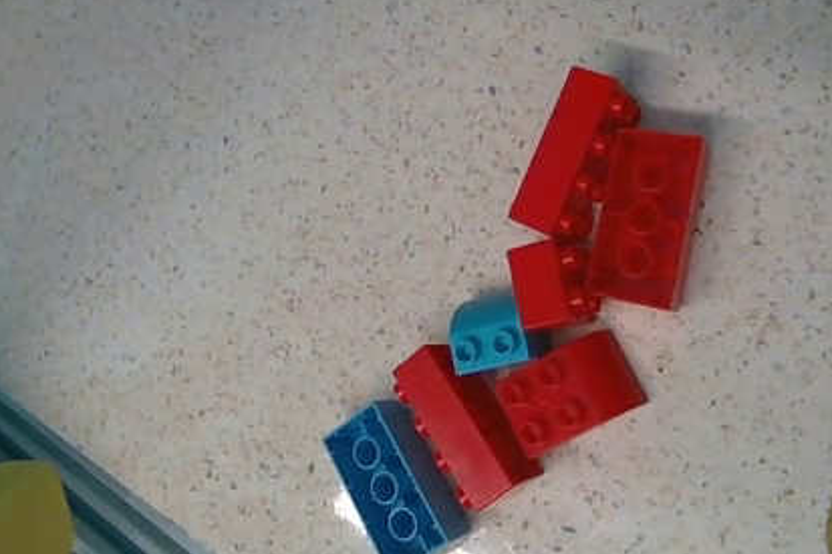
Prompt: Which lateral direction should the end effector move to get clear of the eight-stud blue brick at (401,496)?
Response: right

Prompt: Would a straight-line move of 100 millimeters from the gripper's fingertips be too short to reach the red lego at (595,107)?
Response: yes

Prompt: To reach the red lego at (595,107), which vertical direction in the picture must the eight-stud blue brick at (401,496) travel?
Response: up

